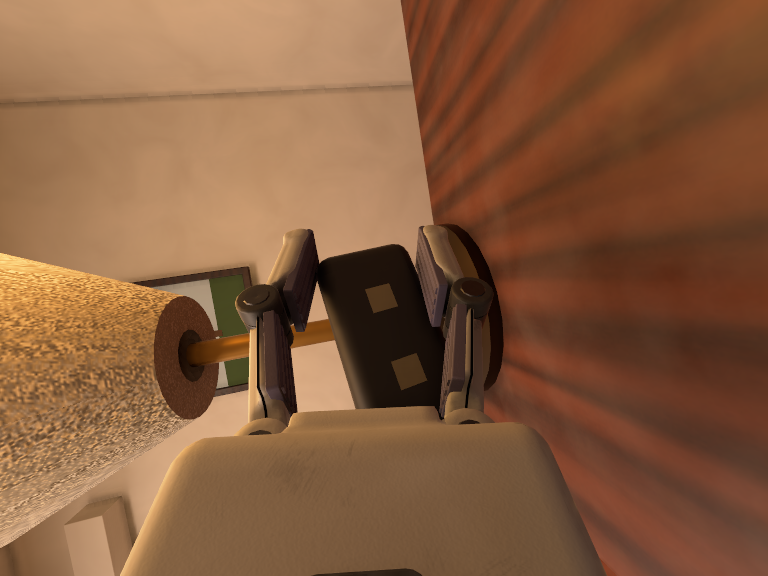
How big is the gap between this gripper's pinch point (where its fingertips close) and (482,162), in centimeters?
15.6

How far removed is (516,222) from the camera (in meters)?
0.201

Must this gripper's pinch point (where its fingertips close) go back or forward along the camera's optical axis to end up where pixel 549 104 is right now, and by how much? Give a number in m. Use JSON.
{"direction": "forward", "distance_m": 0.022}

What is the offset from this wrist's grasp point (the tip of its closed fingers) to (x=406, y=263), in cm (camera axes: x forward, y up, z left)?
(0.9, 0.1, -1.9)

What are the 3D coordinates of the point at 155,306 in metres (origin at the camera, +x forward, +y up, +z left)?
(0.250, -0.016, 0.199)

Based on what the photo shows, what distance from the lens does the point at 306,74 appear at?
62.87 inches

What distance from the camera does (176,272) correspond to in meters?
1.615

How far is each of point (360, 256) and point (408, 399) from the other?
0.069 m

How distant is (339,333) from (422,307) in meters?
0.040

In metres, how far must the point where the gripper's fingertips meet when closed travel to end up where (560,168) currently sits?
0.120

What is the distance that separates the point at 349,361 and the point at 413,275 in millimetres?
52

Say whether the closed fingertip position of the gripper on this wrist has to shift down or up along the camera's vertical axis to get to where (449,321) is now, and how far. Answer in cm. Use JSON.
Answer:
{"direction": "down", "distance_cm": 2.4}

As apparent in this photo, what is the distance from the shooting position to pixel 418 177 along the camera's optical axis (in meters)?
1.843

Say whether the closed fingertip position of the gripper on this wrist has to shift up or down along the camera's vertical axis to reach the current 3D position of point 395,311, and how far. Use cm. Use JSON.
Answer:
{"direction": "down", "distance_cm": 2.2}

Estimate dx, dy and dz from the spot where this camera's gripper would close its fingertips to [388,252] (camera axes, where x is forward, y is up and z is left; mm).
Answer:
(9, 6, -10)

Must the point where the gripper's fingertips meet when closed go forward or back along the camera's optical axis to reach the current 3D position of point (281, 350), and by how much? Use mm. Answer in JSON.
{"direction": "back", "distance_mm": 48}

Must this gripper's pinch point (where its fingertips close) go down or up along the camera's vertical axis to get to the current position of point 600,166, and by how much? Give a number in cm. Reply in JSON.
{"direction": "up", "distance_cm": 4.6}

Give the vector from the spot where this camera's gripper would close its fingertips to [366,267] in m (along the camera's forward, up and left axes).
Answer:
(0.003, -0.002, 0.001)

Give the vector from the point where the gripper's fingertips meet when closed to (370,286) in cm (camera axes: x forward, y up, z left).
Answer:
(-0.1, -1.1, -0.2)

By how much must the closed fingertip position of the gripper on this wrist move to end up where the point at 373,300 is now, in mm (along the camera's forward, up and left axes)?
(-3, -17, -3)
